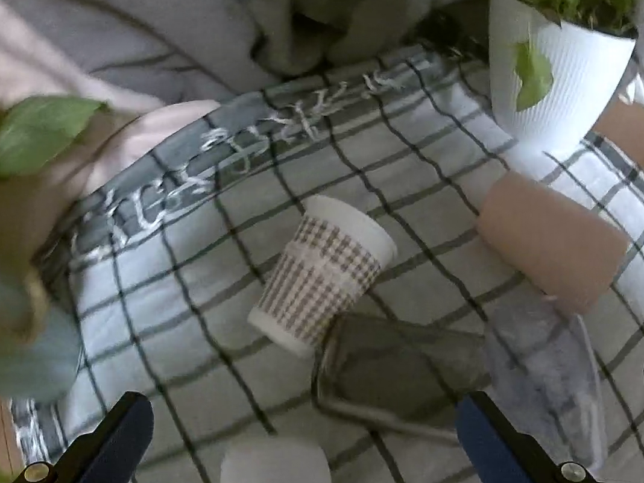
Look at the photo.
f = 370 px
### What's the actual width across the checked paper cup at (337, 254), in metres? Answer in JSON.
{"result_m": 0.057}

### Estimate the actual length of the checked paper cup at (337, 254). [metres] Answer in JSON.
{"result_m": 0.097}

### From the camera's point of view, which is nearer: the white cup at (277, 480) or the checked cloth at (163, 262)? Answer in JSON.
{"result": "white cup"}

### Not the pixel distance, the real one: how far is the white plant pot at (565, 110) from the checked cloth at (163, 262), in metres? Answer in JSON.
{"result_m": 0.401}

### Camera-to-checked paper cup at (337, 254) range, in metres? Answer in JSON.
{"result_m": 0.227}

